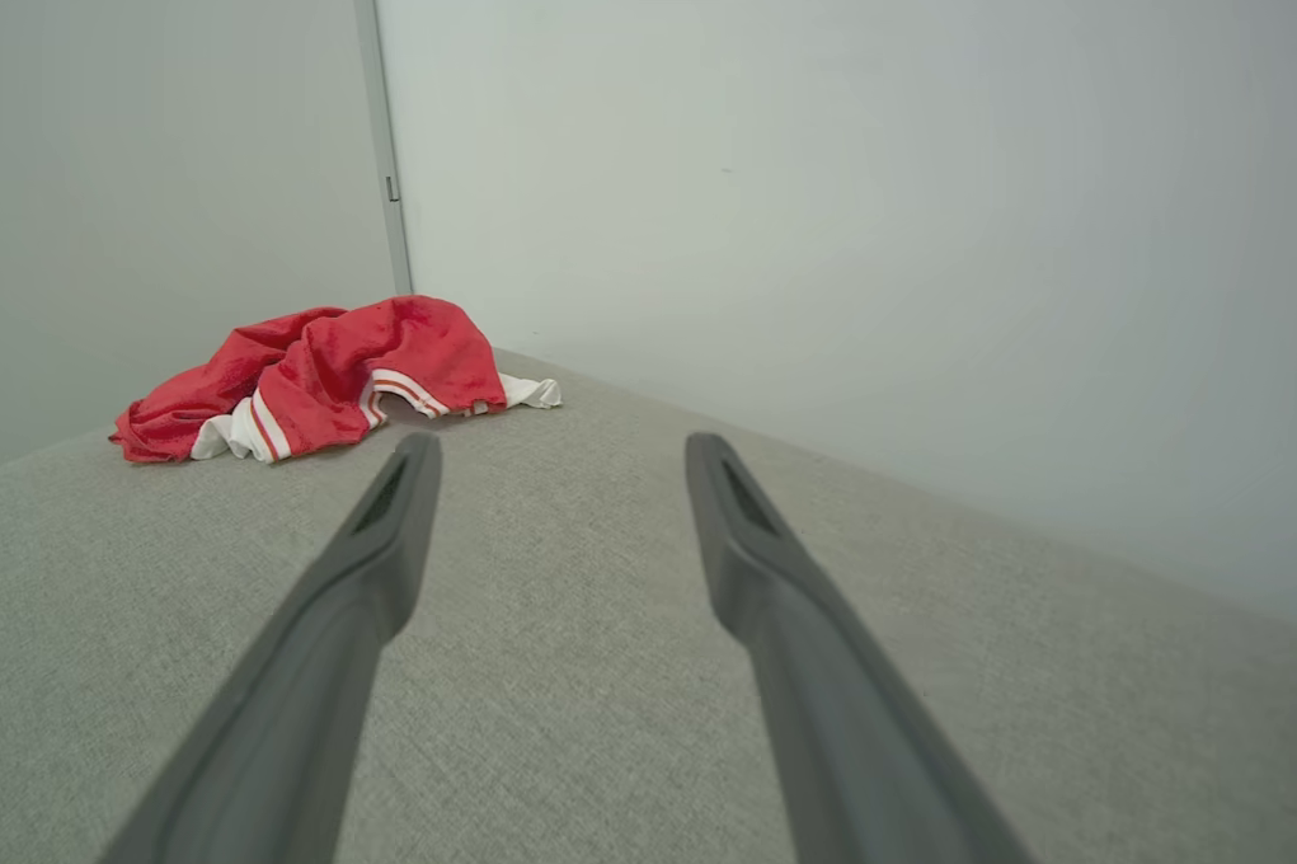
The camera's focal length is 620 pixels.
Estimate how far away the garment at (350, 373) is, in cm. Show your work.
True size ≈ 26.1 cm
Edges: (117, 419), (490, 346)
Apparent size = √((490 - 117)² + (419 - 346)²) = 380 px
Depth = focal length · true size / apparent size = 620 · 26.1 / 380 = 42.6 cm
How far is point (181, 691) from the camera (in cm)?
25.0
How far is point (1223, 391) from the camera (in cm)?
40.5
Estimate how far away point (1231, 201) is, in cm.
37.3
